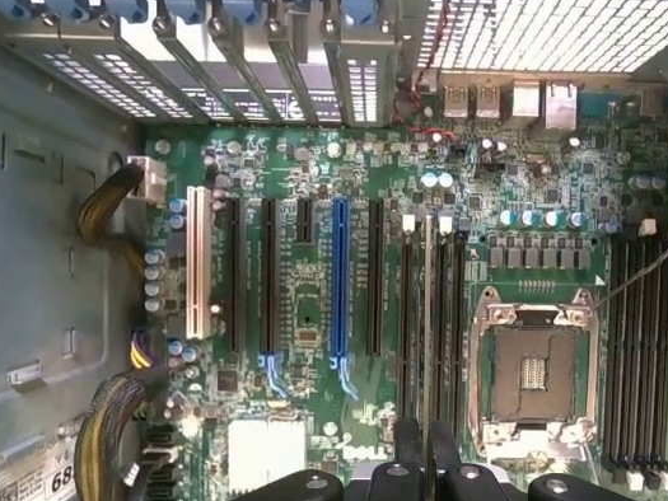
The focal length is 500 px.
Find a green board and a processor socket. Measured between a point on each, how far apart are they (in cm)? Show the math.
Green board: at (306, 310), depth ≈ 29.3 cm
Processor socket: at (533, 366), depth ≈ 29.6 cm
Offset across the image ≈ 13.8 cm
Depth offset = 29.6 − 29.3 = 0.3 cm
Straight-line distance = √(offset across the image² + depth offset²) = √(13.8² + 0.3²) = 13.8 cm
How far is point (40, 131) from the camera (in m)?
0.21
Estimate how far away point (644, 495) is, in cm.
30.0
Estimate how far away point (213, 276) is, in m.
0.29
